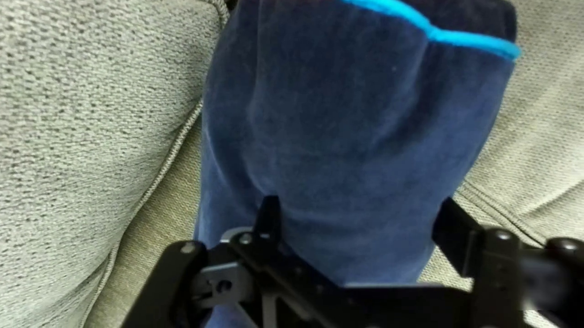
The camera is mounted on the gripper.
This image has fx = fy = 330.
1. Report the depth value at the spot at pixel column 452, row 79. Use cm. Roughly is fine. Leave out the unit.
12
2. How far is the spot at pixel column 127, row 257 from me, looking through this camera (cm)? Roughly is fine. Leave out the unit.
36
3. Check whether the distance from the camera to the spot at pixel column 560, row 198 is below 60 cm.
yep
